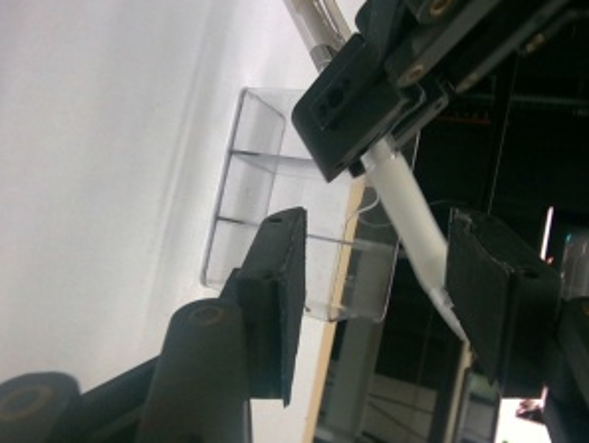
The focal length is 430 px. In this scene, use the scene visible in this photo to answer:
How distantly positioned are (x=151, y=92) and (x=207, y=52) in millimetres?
46

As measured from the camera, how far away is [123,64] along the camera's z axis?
199 mm

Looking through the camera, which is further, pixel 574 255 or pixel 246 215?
pixel 574 255

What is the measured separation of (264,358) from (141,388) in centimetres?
1.8

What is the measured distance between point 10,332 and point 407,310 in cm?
202.1

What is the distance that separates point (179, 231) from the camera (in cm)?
24.6

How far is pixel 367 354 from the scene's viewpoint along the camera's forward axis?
5.642 ft

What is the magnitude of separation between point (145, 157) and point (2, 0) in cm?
8.1

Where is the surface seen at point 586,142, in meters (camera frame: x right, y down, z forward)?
(1.180, -0.322, 1.625)

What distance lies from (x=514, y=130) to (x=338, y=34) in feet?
6.152

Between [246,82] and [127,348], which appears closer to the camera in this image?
[127,348]

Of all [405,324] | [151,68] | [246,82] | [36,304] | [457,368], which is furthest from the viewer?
[405,324]

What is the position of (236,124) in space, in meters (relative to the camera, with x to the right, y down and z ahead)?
(-0.035, -0.060, 0.271)

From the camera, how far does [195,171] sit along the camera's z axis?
9.82 inches

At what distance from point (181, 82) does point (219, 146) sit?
1.80 inches

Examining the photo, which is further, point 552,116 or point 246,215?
point 552,116

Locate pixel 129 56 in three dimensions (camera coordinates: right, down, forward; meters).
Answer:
(-0.073, -0.074, 0.201)

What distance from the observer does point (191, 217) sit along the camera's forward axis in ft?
0.827

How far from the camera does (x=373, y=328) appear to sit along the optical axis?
1.720 m

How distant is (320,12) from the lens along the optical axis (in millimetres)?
138

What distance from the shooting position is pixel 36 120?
171 mm

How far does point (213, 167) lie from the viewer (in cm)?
26.2

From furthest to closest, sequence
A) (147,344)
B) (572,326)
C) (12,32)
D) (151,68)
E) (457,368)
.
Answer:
(457,368) → (147,344) → (151,68) → (12,32) → (572,326)
